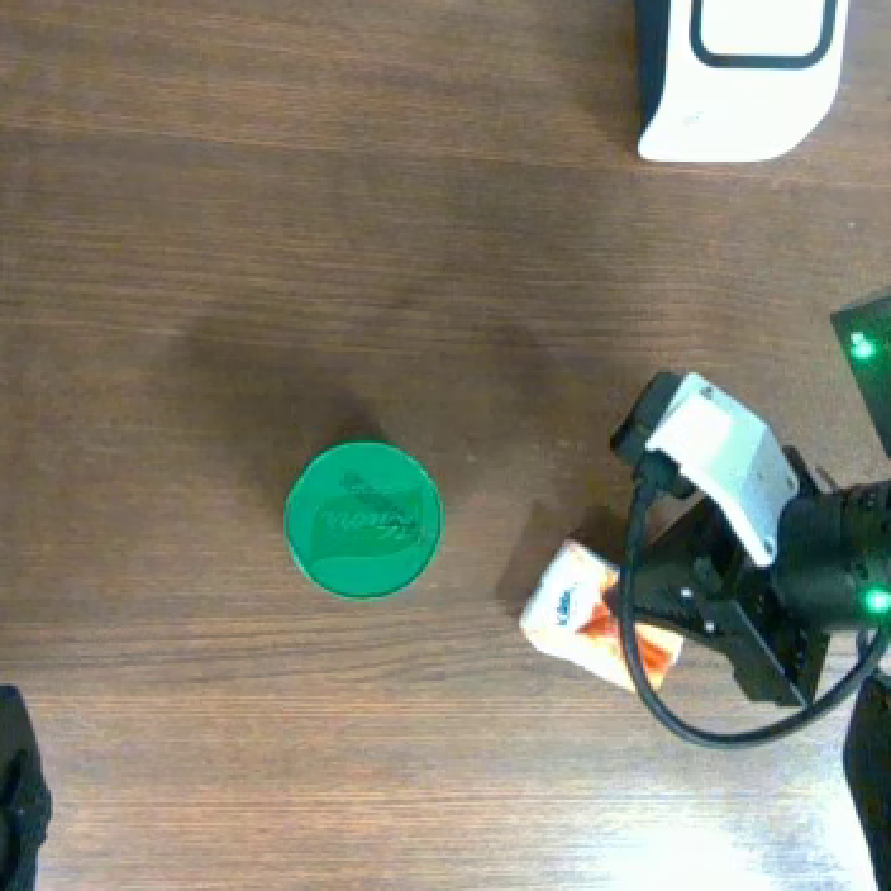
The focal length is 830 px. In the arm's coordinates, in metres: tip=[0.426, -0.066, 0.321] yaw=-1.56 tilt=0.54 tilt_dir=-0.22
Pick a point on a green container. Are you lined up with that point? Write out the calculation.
Green container: at (363, 520)
Going straight down, the gripper lands at: (362, 557)
Gap right in the picture ≈ 0.000 m
Gap up in the picture ≈ 0.015 m
Picture right, in the arm's axes = (cos(yaw), sin(yaw)) = (cos(-1.56), sin(-1.56)) = (0.011, -1.000)
Picture up, in the arm's axes = (-sin(yaw), cos(yaw)) = (1.000, 0.011)
Move = gap right × picture right + gap up × picture up = 0.000 × (0.011, -1.000) + 0.015 × (1.000, 0.011) = (0.015, 0.000) m
Goal = tip + move = (0.426, -0.066) + (0.015, 0.000) = (0.441, -0.066) m
Distance to move = √(0.015² + 0.000²) = 0.015 m
Lined up (within 0.02 m)? 0.015 < 0.02, so yes
